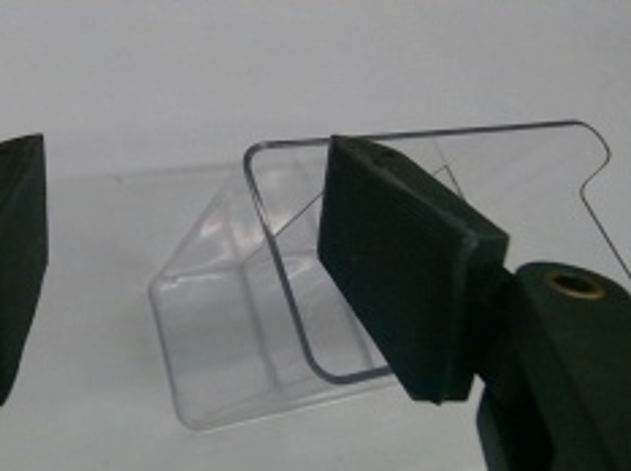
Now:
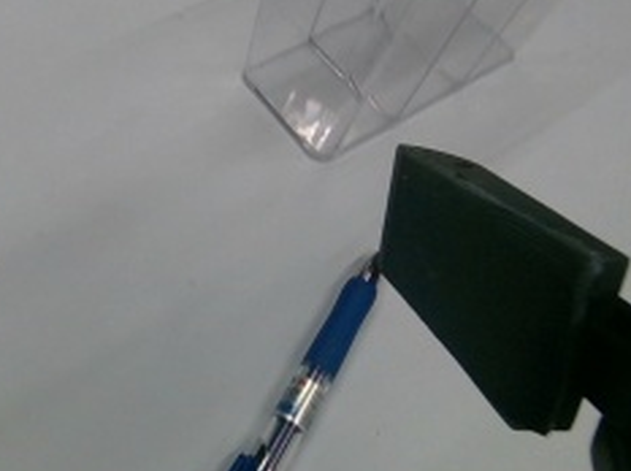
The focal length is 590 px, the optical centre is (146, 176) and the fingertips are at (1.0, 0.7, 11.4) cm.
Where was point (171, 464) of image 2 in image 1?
out of view
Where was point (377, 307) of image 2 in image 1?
out of view
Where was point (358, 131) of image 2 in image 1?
[241, 404]
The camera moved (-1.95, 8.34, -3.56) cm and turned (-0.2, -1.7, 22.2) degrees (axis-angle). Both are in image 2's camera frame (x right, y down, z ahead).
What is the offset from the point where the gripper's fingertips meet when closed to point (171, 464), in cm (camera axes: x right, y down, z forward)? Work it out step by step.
In image 1: out of view, so can't triangulate
Depth by eye ≈ 19.0 cm
Right of the camera = (x - centre x) × depth / focal length = (171 - 146) × 19.0 / 590 = 0.8 cm
Down from the camera = (y - centre y) × depth / focal length = (464 - 176) × 19.0 / 590 = 9.3 cm
From the fingertips = (right, down, depth) - fingertips = (0.8, 9.3, 19.0) - (1.0, 0.7, 11.4) = (-0.2, 8.6, 7.6) cm
Is that point where the fingertips would close? no
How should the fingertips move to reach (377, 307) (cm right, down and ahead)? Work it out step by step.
In image 1: out of view, so can't triangulate
Depth by eye ≈ 21.9 cm
Right of the camera = (x - centre x) × depth / focal length = (377 - 146) × 21.9 / 590 = 8.6 cm
Down from the camera = (y - centre y) × depth / focal length = (307 - 176) × 21.9 / 590 = 4.9 cm
From the fingertips = (right, down, depth) - fingertips = (8.6, 4.9, 21.9) - (1.0, 0.7, 11.4) = (7.6, 4.2, 10.5) cm
Is that point where the fingertips would close? no
